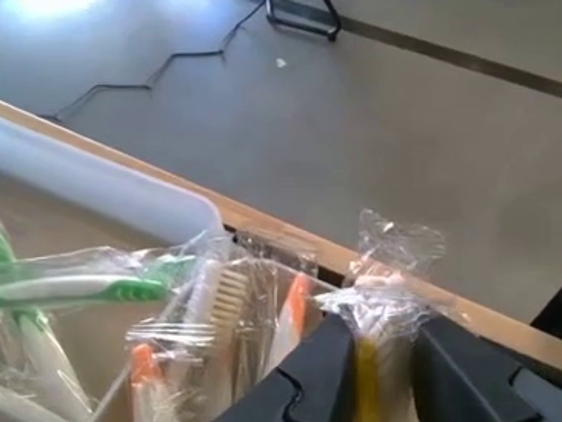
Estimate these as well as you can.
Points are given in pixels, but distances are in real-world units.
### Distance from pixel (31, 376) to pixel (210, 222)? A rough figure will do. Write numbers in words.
ten centimetres

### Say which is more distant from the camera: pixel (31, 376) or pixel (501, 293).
pixel (501, 293)

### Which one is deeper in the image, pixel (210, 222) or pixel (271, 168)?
pixel (271, 168)

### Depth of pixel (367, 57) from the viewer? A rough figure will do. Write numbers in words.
one hundred sixty-seven centimetres

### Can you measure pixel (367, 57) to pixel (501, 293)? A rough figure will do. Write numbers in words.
ninety-two centimetres

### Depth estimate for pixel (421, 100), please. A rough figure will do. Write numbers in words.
one hundred fifty-three centimetres

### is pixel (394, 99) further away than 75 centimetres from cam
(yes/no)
yes

